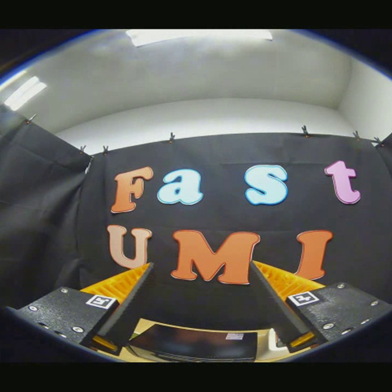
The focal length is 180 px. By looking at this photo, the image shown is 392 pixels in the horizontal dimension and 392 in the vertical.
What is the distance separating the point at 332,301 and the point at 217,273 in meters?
0.672

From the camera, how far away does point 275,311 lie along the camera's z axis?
2.96 inches

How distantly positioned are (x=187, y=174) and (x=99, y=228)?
0.638 metres

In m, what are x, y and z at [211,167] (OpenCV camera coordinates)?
(0.076, -0.158, 0.844)

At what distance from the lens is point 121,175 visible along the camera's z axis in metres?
1.012

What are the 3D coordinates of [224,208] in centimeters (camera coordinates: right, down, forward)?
(12.2, 6.2, 75.2)

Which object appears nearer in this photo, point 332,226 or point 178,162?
point 332,226

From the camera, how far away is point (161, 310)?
2.165 ft

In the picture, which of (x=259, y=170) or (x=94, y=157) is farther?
(x=94, y=157)

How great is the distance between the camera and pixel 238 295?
1.966 feet

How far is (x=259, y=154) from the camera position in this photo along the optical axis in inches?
31.49

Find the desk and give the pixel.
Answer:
[265, 340]

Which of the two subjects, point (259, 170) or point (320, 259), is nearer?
point (320, 259)

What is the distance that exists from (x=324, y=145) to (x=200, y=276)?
0.946 m

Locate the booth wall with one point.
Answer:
[12, 217]

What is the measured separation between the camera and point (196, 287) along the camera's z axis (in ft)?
2.176

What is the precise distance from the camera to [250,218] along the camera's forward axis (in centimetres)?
70.3

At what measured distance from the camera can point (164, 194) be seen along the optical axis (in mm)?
868

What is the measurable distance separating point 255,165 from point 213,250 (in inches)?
18.72
